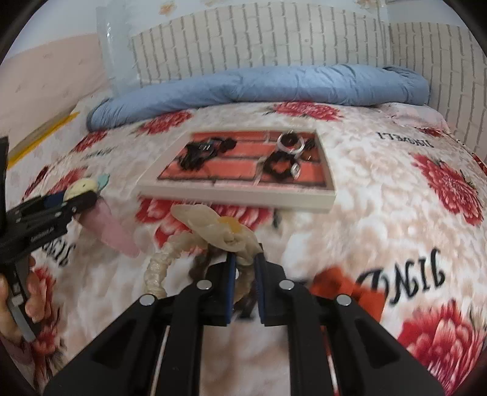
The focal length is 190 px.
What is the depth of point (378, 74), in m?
0.556
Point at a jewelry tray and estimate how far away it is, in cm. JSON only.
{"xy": [232, 178], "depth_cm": 33.0}
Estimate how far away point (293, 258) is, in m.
0.207
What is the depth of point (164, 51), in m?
0.894
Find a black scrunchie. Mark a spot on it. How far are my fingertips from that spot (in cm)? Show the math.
Where the fingertips would meet: at (245, 251), depth ≈ 12.9 cm
Black scrunchie: at (276, 157), depth ≈ 33.0 cm
Ahead = object depth − fingertip depth = 33.0 − 12.9 = 20.1 cm
Right of the fingertips ≈ 5.7 cm
Down from the fingertips ≈ -11.3 cm
Distance = √(ahead² + right² + down²) = √(20.1² + 5.7² + (-11.3)²) = 23.8 cm
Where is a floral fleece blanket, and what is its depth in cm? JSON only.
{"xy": [401, 228], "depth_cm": 20.0}
